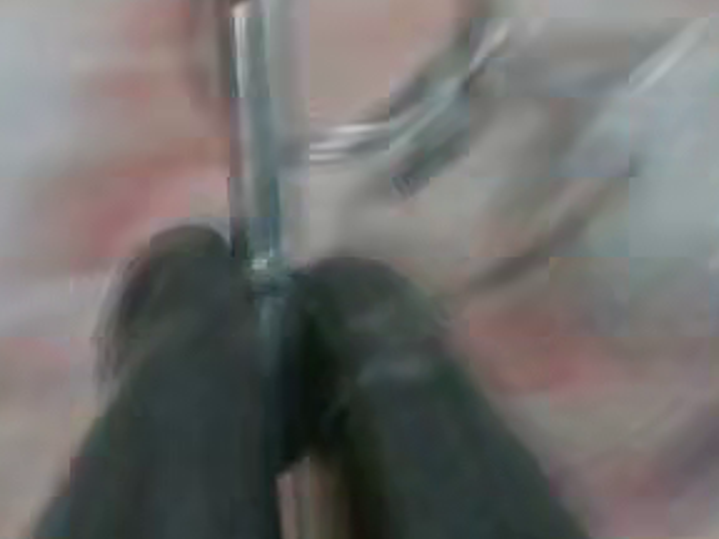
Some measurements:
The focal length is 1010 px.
Determine whether the surface at 715,485 is positioned at a distance of less than 200 mm from the camera. True or false?
=> false
Kindly provide the distance between the surface at 590,13 and the surface at 350,422.
=> 156 mm
nearer the camera? the surface at 350,422 or the surface at 16,56
=> the surface at 350,422
Is the surface at 590,13 farther from the camera than the surface at 220,378? True or false?
=> true
What's the 3D distance the surface at 48,93 to the surface at 715,485?
=> 241 mm
Identify the one closer to the camera: the surface at 48,93 or the surface at 510,472.
=> the surface at 510,472
Q: distance between the surface at 220,378 and the surface at 16,56?
=> 124 mm
